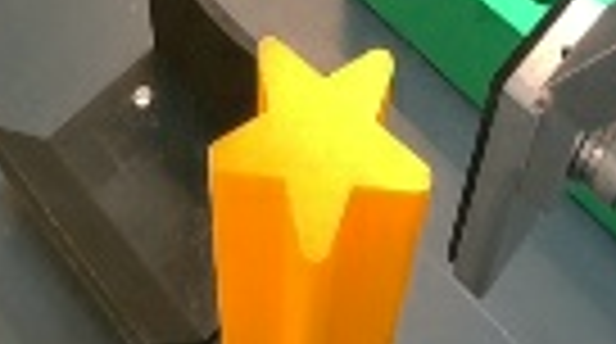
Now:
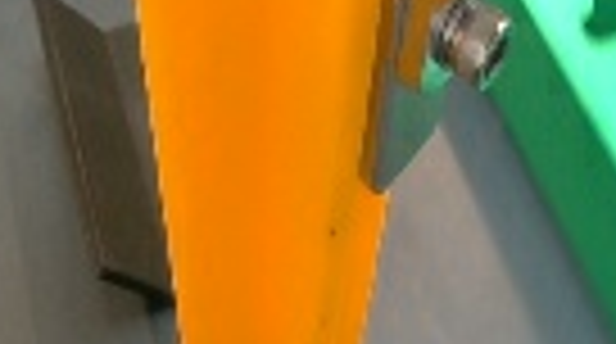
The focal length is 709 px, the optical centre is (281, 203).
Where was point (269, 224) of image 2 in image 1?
[368, 222]
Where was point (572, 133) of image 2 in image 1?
[487, 37]
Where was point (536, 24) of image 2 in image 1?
out of view
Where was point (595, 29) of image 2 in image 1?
out of view
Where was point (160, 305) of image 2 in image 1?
out of view
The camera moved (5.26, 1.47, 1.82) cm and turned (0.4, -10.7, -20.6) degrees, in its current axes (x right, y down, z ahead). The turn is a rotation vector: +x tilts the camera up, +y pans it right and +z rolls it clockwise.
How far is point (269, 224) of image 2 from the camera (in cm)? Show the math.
Same point in image 1: (368, 222)
Lens distortion: small
Corrected for the turn = (368, 222) rotated by (-0.4, 10.7, 20.6) degrees = (490, 283)
Disparity in x = 490 - 269 = 221 px
Pixels from centre = 490 - 281 = 209 px
Depth = (focal length * move right - pixels from centre * move ahead) / disparity = (709 * 5.26 - 209 * 1.82) / 221 = (3729.34 - 380.38) / 221 = 3348.96 / 221 = 15.2 cm
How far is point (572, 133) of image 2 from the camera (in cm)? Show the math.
Same point in image 1: (487, 37)
Lens distortion: small, but non-square pixels can throw off triangulation
Depth by eye ~ 30.6 cm
